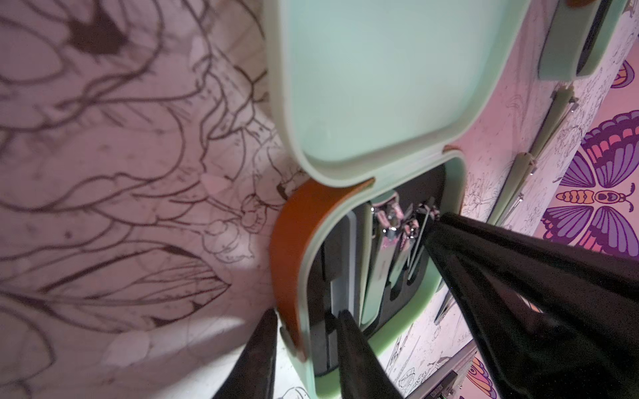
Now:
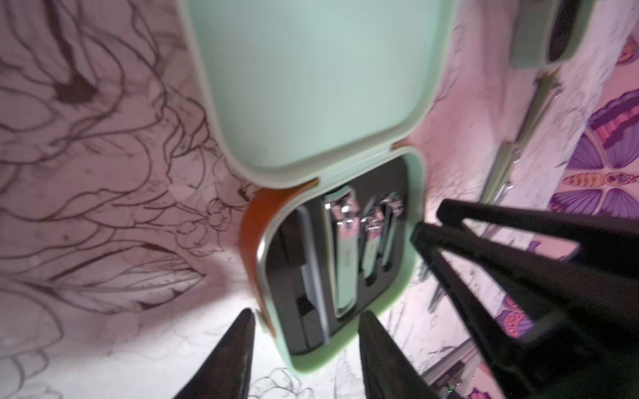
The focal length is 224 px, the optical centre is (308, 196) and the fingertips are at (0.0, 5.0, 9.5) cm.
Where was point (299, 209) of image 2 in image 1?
[349, 212]
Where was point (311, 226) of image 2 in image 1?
[355, 232]
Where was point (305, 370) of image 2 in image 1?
[324, 394]
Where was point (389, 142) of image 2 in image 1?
[442, 144]
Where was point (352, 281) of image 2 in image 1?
[380, 295]
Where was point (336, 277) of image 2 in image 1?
[366, 290]
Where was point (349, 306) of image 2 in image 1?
[370, 322]
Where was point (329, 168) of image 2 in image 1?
[385, 167]
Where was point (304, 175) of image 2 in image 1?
[360, 173]
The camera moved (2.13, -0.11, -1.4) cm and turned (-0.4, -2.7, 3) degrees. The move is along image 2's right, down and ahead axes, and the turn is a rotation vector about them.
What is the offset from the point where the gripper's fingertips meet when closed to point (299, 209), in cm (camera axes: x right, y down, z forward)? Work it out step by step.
Same point in image 1: (349, 212)
Lens distortion: small
With the camera's turn undone = (349, 212) rotated by (0.4, 2.7, -3) degrees = (361, 208)
Shift in x = 361 - 299 = 62 px
Pixels from centre = 361 - 308 = 53 px
Depth = (focal length * move right - pixels from centre * move ahead) / shift = (224 * 2.13 - 53 * (-1.4)) / 62 = (477.12 - (-74.2)) / 62 = 551.32 / 62 = 8.9 cm
Right of the camera = (x - centre x) * depth / focal length = (299 - 308) * 8.9 / 224 = -0.4 cm
Down from the camera = (y - centre y) * depth / focal length = (209 - 196) * 8.9 / 224 = 0.5 cm
Offset = (right, down, depth) - fingertips = (-0.4, 0.5, 8.9) - (0.0, 5.0, 9.5) = (-0.4, -4.5, -0.6) cm
Between the fingers? no
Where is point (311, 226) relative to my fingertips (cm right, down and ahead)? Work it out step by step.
Same point in image 1: (355, 232)
Lens distortion: small
With the camera's turn undone = (355, 232) rotated by (0.4, 2.7, -3) degrees = (368, 228)
Shift in x = 368 - 311 = 57 px
Pixels from centre = 368 - 308 = 60 px
Depth = (focal length * move right - pixels from centre * move ahead) / shift = (224 * 2.13 - 60 * (-1.4)) / 57 = (477.12 - (-84)) / 57 = 561.12 / 57 = 9.8 cm
Right of the camera = (x - centre x) * depth / focal length = (311 - 308) * 9.8 / 224 = 0.1 cm
Down from the camera = (y - centre y) * depth / focal length = (226 - 196) * 9.8 / 224 = 1.3 cm
Offset = (right, down, depth) - fingertips = (0.1, 1.3, 9.8) - (0.0, 5.0, 9.5) = (0.1, -3.7, 0.3) cm
Between the fingers? no
